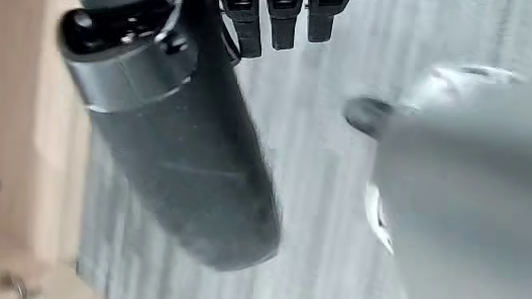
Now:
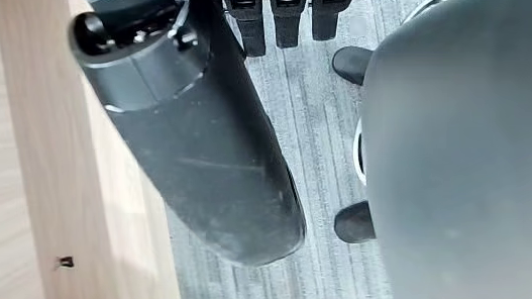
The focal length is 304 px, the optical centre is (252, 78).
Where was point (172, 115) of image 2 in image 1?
moved
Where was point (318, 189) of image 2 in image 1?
hidden
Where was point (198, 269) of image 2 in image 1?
[100, 227]
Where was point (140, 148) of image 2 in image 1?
on the gripper
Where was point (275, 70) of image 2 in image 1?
hidden
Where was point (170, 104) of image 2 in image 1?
moved
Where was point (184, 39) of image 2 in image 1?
moved
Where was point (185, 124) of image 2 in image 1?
moved
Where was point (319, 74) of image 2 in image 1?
hidden
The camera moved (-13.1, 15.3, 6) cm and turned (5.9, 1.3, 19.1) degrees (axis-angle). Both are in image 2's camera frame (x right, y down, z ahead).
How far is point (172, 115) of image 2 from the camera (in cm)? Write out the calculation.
Same point in image 1: it moved, so can't triangulate
Depth ≈ 6.2 cm
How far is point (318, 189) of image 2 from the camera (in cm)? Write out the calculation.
Same point in image 1: hidden, so can't triangulate
Depth ≈ 60.0 cm
